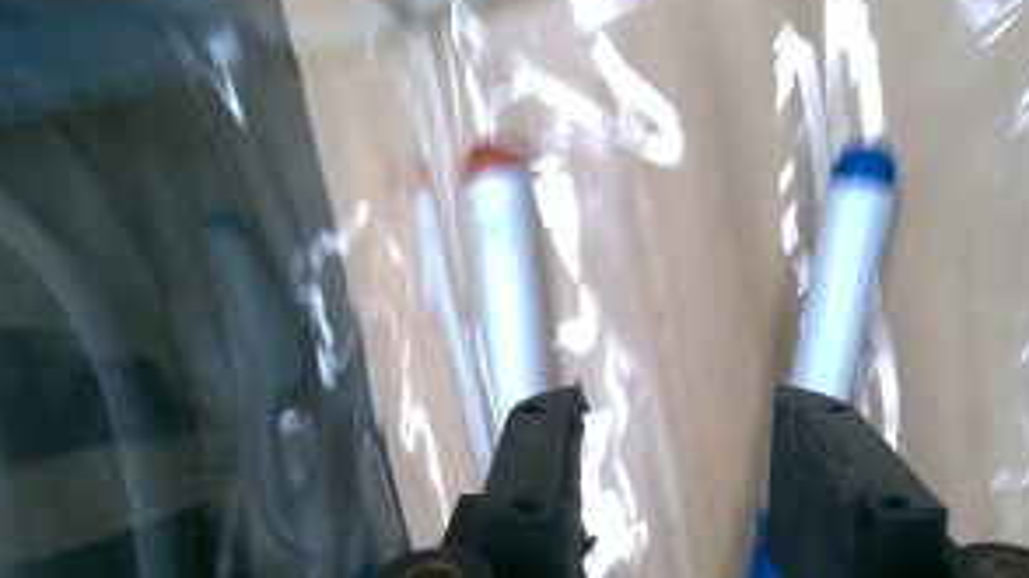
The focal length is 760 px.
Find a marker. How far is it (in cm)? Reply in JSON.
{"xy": [495, 190], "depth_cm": 19.1}
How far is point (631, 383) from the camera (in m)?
0.205
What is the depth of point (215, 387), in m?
0.239
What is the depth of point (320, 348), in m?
0.252
